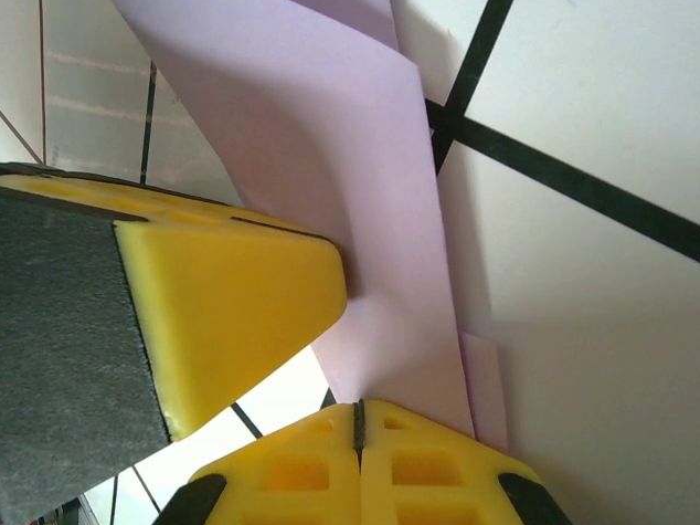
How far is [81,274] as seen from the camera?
62 millimetres

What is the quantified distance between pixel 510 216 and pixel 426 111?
0.91 inches

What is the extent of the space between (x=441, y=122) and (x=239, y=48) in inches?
2.24

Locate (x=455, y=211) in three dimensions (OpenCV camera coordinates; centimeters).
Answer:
(1.8, -0.9, 7.5)

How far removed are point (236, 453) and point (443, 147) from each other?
61 mm

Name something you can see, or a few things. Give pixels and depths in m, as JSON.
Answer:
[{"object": "paper", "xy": [361, 218], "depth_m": 0.087}]

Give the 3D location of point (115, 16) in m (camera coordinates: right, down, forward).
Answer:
(-0.077, -0.081, 0.142)

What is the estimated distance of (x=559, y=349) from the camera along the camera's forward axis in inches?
2.65

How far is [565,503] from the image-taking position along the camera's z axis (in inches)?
2.78

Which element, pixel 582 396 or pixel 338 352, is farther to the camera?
pixel 338 352

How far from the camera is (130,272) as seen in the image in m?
0.062

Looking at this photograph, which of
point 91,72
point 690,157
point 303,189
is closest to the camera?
point 690,157

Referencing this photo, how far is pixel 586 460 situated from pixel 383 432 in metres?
0.032

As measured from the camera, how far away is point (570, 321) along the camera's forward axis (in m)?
0.065

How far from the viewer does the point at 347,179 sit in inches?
3.47

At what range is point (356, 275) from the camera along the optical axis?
9.1cm

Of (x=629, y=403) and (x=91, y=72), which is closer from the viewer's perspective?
(x=629, y=403)

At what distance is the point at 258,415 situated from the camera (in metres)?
0.126
